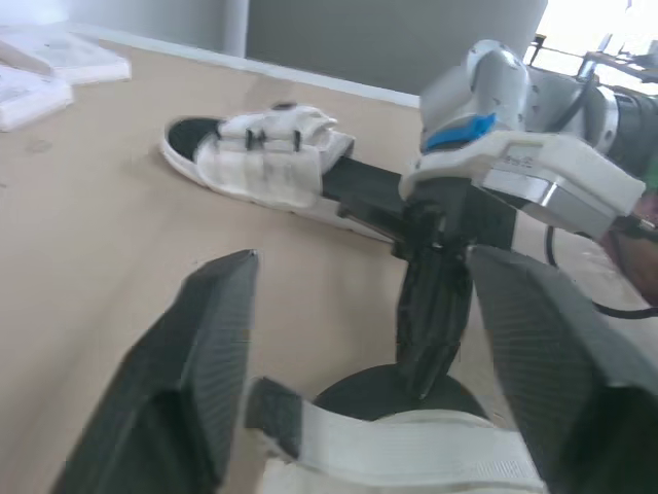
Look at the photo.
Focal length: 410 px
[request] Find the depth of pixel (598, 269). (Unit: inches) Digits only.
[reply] 13.7
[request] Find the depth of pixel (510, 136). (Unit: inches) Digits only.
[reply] 6.8
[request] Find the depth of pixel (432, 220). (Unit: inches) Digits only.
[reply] 8.1
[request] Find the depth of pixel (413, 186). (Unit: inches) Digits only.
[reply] 9.0
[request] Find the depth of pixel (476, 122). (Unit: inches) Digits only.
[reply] 9.2
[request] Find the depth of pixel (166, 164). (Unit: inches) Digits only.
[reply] 14.4
